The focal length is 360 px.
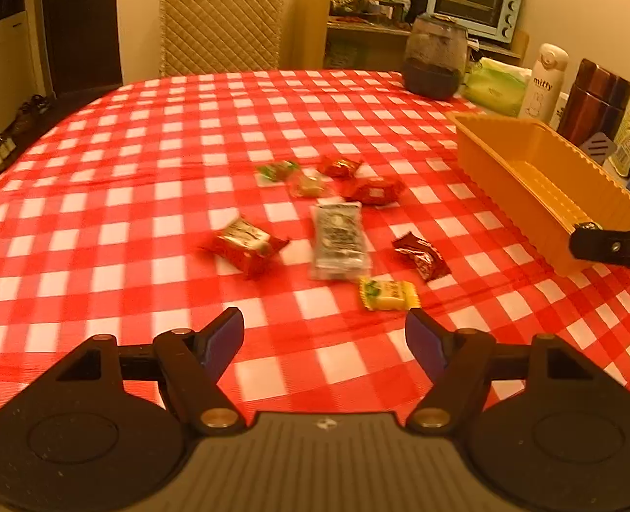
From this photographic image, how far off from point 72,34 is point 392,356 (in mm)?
3275

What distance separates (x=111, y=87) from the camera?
243.2cm

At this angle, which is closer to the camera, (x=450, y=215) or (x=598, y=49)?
(x=450, y=215)

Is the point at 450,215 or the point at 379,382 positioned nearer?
the point at 379,382

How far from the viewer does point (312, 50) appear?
1093mm

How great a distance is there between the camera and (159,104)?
0.511 meters

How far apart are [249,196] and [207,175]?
0.062 metres

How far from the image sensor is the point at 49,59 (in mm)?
2102

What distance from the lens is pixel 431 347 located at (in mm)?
110

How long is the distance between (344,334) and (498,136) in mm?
383

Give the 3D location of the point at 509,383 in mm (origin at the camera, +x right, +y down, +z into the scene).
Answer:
(141, 96, 226)

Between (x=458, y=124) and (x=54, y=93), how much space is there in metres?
3.340

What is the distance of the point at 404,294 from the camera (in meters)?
0.274

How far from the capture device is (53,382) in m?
0.063

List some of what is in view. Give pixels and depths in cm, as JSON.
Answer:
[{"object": "crinkled dark red foil packet", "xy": [419, 255], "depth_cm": 30.1}, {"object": "red pillow-shaped packet", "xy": [247, 245], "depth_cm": 27.0}, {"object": "long silver-grey sachet", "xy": [340, 239], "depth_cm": 29.6}, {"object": "flat yellow wrapped sweet", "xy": [389, 295], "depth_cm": 26.9}, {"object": "table", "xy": [142, 190], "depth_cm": 34.8}]

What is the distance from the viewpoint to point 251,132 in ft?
1.516

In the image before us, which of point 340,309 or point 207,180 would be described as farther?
point 207,180

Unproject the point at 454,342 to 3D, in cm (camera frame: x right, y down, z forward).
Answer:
(4.1, 2.6, 9.9)
